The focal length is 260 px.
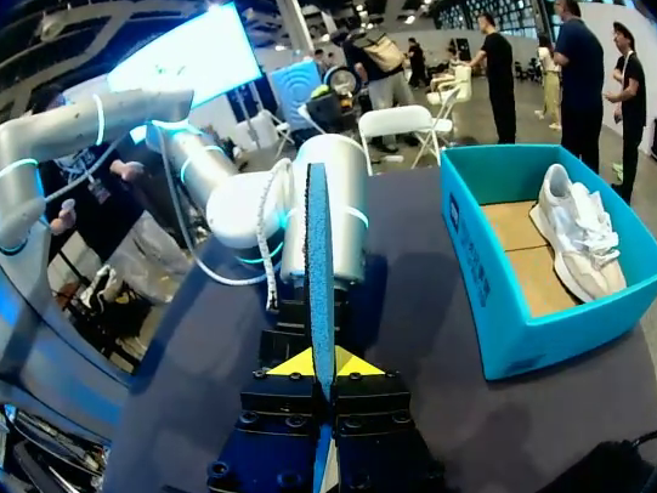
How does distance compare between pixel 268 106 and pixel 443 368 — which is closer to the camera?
pixel 443 368

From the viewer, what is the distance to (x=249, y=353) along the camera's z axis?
1.242 feet

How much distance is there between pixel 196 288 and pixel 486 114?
429.2 centimetres

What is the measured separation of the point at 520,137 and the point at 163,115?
11.339 feet

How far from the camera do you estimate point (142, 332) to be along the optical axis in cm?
161.3

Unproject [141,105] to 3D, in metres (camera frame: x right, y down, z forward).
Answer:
(-0.370, -0.285, 0.348)

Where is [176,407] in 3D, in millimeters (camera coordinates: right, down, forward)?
(-262, 275, 318)

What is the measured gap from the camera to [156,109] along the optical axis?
1.259ft

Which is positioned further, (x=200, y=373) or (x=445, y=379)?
(x=200, y=373)

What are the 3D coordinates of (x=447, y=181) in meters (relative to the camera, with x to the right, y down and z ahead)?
(0.206, -0.114, 0.400)

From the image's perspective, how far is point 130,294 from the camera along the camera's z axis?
181.9 cm

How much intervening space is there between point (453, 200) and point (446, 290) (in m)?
0.147

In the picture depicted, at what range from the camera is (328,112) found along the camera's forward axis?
2280mm

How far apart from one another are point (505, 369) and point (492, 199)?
37.8cm

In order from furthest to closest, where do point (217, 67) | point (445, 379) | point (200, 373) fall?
point (217, 67) > point (200, 373) > point (445, 379)

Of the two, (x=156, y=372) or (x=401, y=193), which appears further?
(x=401, y=193)

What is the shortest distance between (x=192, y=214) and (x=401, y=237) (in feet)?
8.163

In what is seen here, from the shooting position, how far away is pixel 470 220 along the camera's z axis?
30.2 centimetres

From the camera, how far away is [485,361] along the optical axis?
0.252 m

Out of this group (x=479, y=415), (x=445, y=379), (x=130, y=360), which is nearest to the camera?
(x=479, y=415)

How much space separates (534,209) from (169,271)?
1.893m

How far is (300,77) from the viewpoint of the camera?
249.1 cm

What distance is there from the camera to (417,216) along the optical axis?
521 mm
